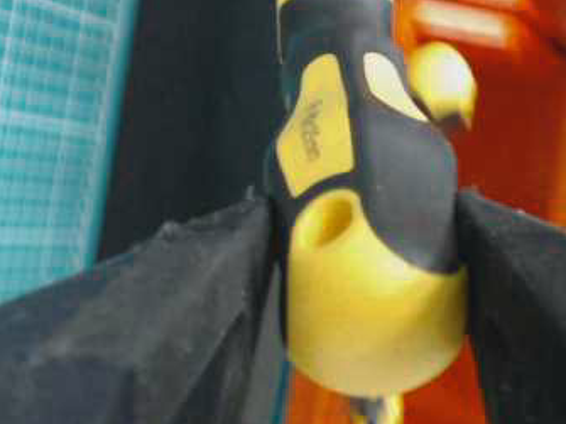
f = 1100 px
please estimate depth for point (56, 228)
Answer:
about 20.0 in
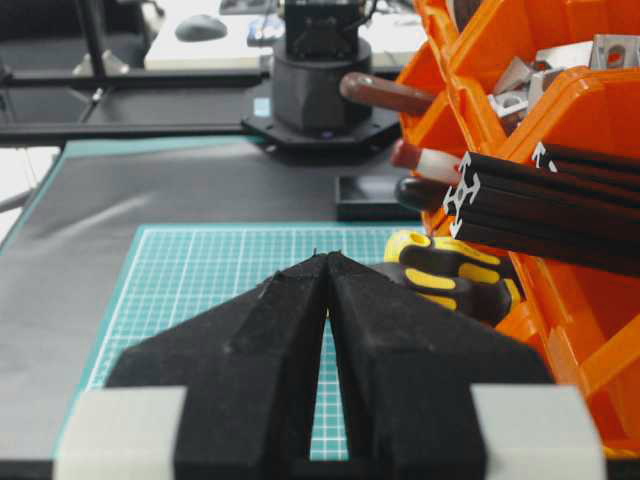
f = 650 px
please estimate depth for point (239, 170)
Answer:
about 28.1 in
